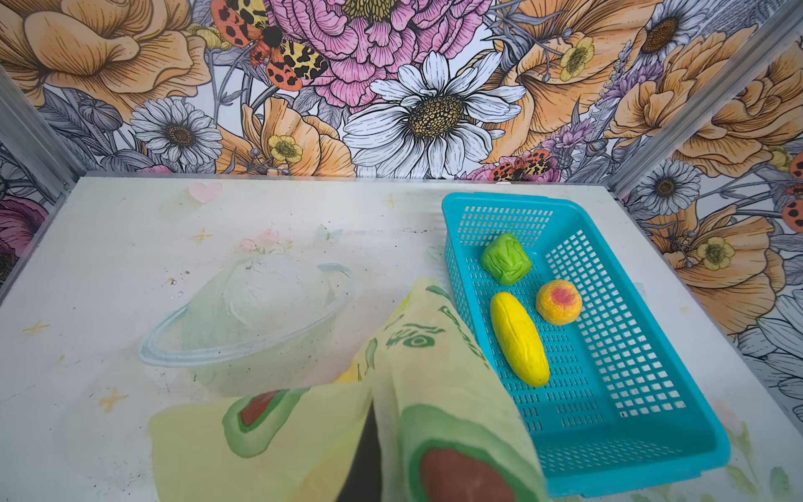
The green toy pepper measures 7 cm across.
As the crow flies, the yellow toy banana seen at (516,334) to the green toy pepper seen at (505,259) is 12 cm.
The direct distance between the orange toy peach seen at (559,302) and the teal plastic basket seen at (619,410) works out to 15 cm.
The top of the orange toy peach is 6 cm above the tabletop.
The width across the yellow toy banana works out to 5 cm.
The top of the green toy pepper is 7 cm above the tabletop.
